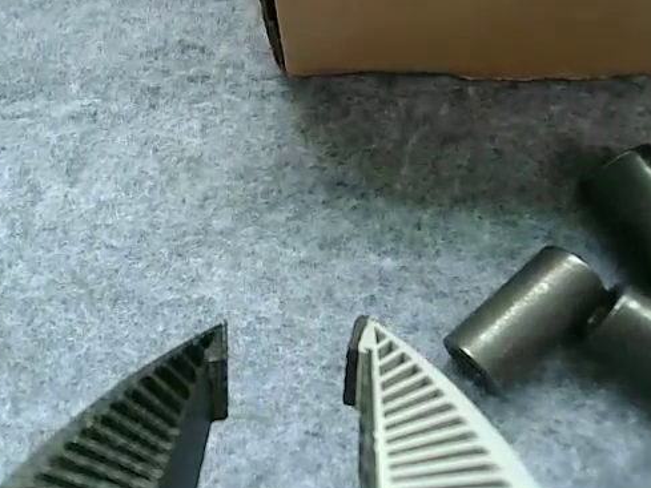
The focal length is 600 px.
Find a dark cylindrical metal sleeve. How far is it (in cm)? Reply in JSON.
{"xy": [542, 307], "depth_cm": 12.6}
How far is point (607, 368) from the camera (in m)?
0.133
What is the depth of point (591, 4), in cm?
12.1
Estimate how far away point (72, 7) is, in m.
0.172
